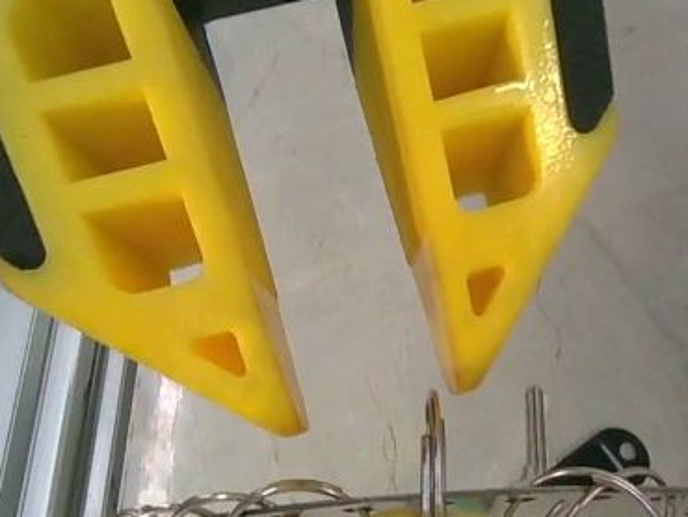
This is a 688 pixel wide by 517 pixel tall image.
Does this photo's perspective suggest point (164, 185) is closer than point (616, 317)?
Yes

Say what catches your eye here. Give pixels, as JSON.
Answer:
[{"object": "keyring", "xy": [434, 475]}]

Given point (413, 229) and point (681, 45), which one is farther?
point (681, 45)

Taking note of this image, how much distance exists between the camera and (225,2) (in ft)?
0.424

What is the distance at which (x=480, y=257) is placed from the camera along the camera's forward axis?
0.279ft

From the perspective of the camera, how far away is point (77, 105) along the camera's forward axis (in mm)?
81

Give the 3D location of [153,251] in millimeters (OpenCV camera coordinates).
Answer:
(-24, -1, 95)

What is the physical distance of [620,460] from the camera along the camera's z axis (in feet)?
0.791

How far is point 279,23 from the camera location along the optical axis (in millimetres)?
338

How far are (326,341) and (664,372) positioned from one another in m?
0.124

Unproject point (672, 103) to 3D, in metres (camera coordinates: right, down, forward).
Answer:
(0.141, -0.067, 0.304)

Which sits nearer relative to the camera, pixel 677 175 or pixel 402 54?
pixel 402 54

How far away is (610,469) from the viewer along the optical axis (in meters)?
0.240

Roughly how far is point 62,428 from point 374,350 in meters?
0.113

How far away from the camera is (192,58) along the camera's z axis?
3.77 inches

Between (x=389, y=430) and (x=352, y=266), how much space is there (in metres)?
0.065

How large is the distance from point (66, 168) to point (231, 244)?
0.063 feet

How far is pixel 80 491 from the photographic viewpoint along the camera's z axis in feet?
0.842
